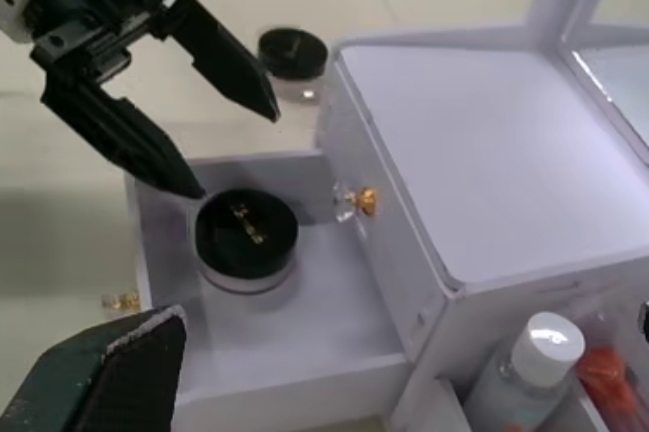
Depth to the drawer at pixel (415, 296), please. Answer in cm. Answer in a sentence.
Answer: The z-distance from the camera to the drawer at pixel (415, 296) is 29.1 centimetres.
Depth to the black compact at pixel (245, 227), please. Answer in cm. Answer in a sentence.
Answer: The z-distance from the camera to the black compact at pixel (245, 227) is 35.5 centimetres.
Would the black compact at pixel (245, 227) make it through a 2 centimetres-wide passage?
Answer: No
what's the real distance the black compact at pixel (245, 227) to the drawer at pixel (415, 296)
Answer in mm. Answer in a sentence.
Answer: As the crow flies, the black compact at pixel (245, 227) to the drawer at pixel (415, 296) is 109 millimetres.
